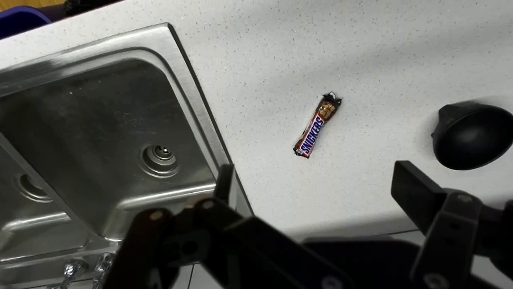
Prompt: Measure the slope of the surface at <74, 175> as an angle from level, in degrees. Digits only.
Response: 83

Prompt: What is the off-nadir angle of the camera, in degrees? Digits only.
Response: 36

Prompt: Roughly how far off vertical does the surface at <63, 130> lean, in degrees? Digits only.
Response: 59

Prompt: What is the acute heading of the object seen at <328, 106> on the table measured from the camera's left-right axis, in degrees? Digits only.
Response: 66

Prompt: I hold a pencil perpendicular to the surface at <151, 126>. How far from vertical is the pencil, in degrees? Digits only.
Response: 2

